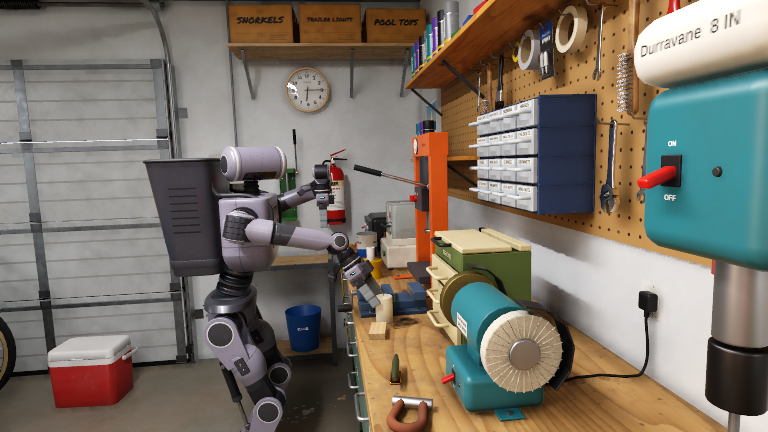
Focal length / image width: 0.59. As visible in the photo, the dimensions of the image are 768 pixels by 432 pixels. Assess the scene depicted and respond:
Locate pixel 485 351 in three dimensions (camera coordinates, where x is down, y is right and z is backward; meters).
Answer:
(0.230, 0.172, -0.782)

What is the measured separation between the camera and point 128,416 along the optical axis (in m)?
2.572

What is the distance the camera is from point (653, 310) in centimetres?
97.2

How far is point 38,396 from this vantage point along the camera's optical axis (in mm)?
2836

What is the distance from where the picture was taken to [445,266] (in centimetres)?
126.1

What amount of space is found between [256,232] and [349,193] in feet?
6.600

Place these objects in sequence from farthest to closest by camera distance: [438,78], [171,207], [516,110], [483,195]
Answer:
[438,78], [171,207], [483,195], [516,110]

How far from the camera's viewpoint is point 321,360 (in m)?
3.224

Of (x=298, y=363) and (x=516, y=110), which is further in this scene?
(x=298, y=363)

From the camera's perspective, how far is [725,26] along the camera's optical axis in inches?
12.11

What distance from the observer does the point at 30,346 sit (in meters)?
3.112

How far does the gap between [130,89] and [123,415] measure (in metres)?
1.997

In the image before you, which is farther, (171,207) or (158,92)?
(158,92)

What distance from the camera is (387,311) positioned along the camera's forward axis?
4.538 ft

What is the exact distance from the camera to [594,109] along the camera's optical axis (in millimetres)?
1149

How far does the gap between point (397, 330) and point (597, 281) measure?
556 mm

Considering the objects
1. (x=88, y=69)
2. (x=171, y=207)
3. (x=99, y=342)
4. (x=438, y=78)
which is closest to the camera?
(x=171, y=207)

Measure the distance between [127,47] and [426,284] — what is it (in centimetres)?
260.3

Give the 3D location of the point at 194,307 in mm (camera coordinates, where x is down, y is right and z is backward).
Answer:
(648, -1342, -3265)

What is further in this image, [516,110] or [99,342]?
[99,342]

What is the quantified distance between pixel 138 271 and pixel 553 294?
2.784 m

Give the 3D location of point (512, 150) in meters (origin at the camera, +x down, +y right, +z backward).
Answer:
(-0.181, 0.356, -1.277)

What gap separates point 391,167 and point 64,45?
2274mm
